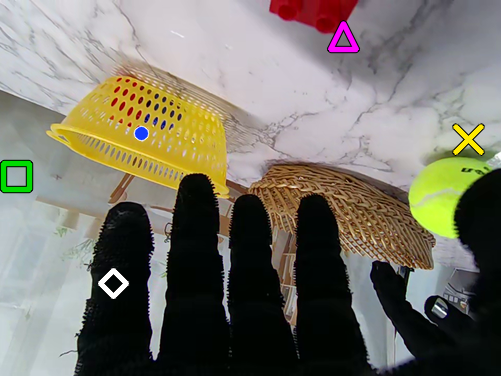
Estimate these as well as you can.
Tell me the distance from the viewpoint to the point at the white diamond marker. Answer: 9.3 cm.
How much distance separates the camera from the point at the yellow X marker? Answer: 20.0 cm.
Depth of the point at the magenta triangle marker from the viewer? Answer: 14.6 cm.
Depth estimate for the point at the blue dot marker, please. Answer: 23.1 cm.
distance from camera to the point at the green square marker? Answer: 61.2 cm.
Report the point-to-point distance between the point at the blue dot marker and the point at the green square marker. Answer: 56.2 cm.
